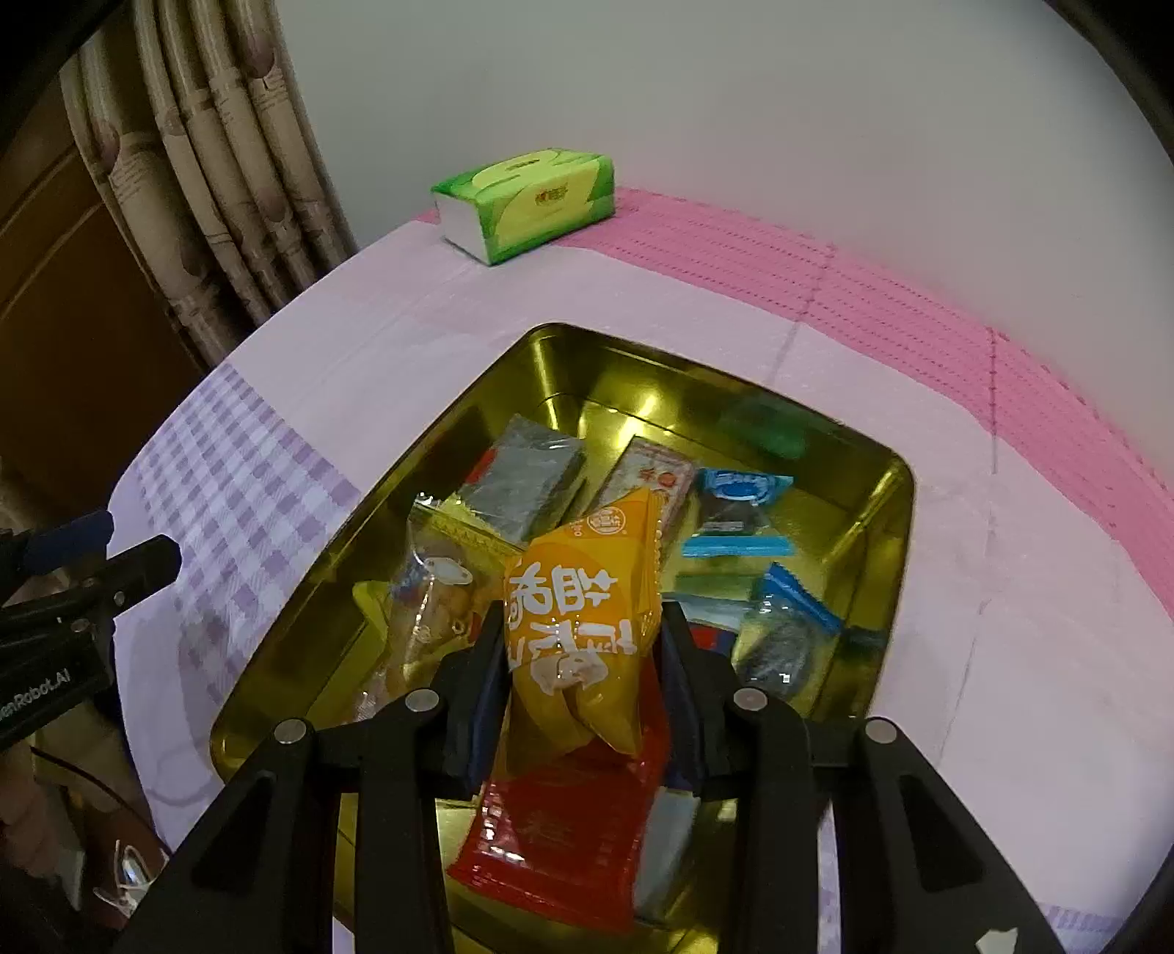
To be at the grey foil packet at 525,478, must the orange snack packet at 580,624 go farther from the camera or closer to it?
farther
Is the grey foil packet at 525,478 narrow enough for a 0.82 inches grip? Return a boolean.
false
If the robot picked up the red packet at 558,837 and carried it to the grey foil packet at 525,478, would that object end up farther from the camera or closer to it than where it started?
farther
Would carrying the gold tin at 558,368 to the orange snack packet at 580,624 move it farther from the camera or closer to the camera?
closer
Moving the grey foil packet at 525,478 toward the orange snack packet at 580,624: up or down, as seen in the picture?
down
